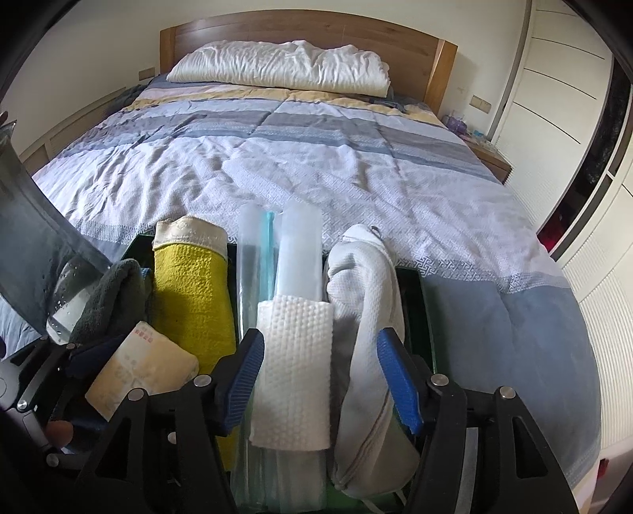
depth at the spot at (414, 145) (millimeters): 542
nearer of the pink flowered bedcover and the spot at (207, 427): pink flowered bedcover not found
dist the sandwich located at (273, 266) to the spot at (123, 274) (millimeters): no sandwich in this image
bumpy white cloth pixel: (295, 364)
